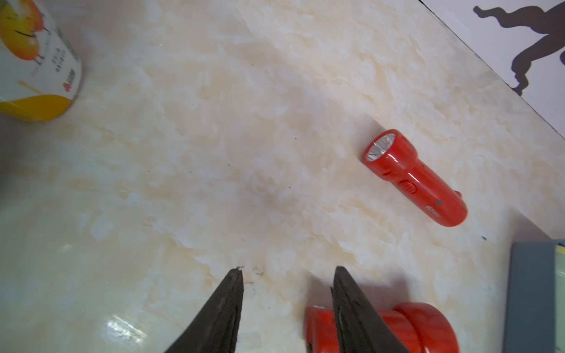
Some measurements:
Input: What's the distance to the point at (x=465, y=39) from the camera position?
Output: around 36.8 cm
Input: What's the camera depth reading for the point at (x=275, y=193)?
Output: around 18.7 cm
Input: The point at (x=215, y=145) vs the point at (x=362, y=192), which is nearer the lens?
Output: the point at (x=215, y=145)
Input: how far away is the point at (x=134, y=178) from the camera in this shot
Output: around 15.6 cm
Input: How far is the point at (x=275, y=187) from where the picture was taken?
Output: around 18.8 cm
